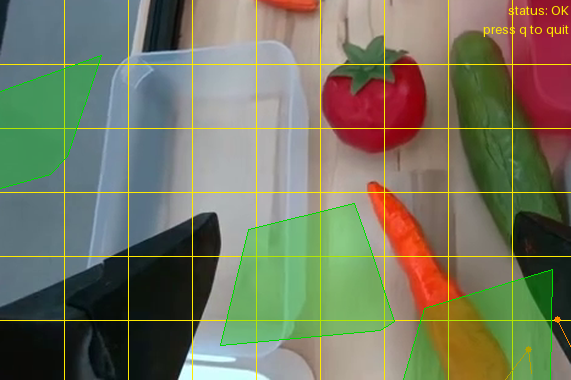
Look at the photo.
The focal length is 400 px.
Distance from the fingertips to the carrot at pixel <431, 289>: 6in.
